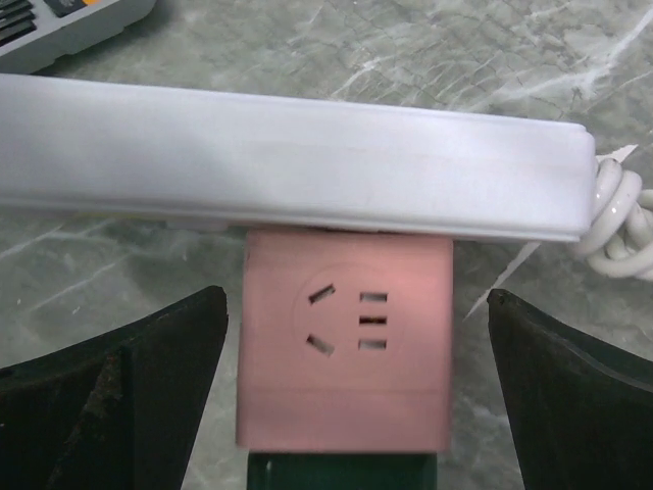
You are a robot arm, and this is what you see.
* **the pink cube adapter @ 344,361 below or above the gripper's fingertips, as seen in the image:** below
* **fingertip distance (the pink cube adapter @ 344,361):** 39 millimeters
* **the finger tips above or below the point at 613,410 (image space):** above
